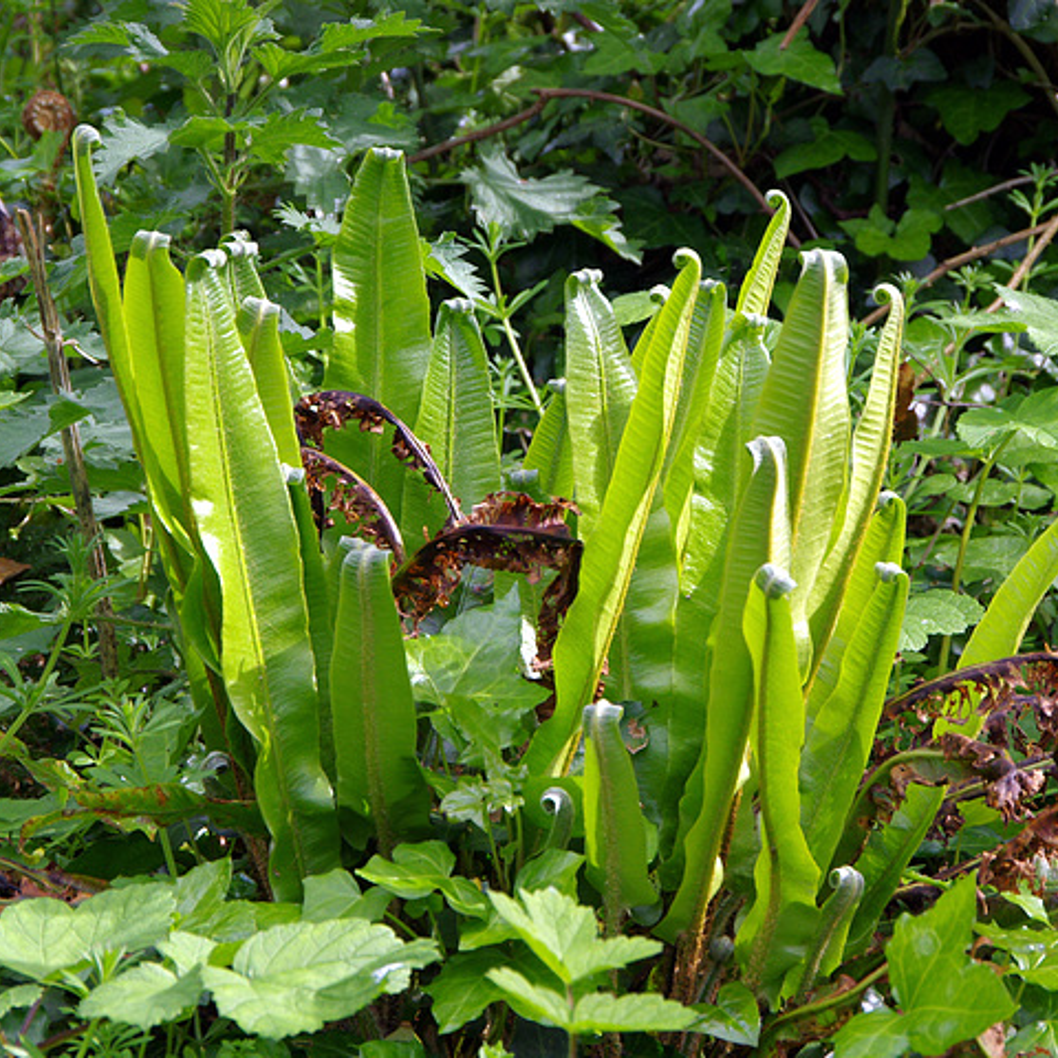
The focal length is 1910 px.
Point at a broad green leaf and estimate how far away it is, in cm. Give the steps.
Position in the image: (254, 580)
Opposite edges: (197, 258), (298, 893)
Apparent size = sqrt((298 - 197)**2 + (893 - 258)**2) = 643 px
Physical size ~ 28.9 cm
Depth = focal length * physical size / apparent size = 1910 * 28.9 / 643 = 85.8 cm
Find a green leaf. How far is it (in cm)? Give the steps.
Position in the image: (375, 704)
Opposite edges: (355, 541), (389, 851)
Apparent size = sqrt((389 - 355)**2 + (851 - 541)**2) = 312 px
Physical size ~ 13.9 cm
Depth = focal length * physical size / apparent size = 1910 * 13.9 / 312 = 85.1 cm
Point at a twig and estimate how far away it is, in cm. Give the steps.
Position in the image: (71, 435)
Opposite edges: (23, 210), (111, 677)
Apparent size = sqrt((111 - 23)**2 + (677 - 210)**2) = 475 px
Physical size ~ 27.7 cm
Depth = focal length * physical size / apparent size = 1910 * 27.7 / 475 = 111.4 cm
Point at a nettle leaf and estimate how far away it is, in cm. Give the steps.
Position in the image: (314, 975)
Opposite edges: (214, 997), (435, 946)
Apparent size = sqrt((435 - 214)**2 + (997 - 946)**2) = 227 px
Physical size ~ 8.8 cm
Depth = focal length * physical size / apparent size = 1910 * 8.8 / 227 = 74.0 cm
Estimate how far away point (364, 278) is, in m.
0.994
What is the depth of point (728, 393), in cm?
93.4
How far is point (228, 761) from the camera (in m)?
0.925
